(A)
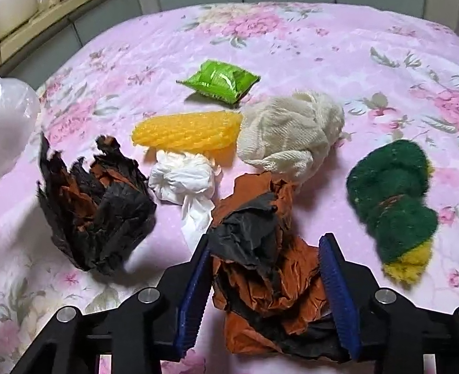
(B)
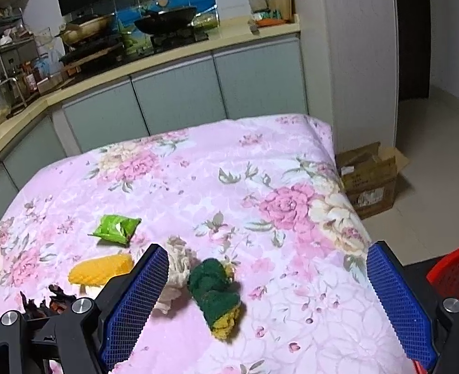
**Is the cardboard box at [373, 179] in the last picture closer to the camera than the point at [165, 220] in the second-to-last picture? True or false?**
false

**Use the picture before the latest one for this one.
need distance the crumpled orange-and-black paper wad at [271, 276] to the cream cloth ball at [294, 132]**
7.9 cm

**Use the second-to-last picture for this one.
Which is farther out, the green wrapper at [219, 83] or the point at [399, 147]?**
the green wrapper at [219, 83]

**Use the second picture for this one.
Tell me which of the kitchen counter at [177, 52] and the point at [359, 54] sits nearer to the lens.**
the point at [359, 54]

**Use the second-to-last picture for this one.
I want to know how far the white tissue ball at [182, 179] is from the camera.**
17.1 cm

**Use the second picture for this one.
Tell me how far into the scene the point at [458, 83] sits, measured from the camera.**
158.5 cm

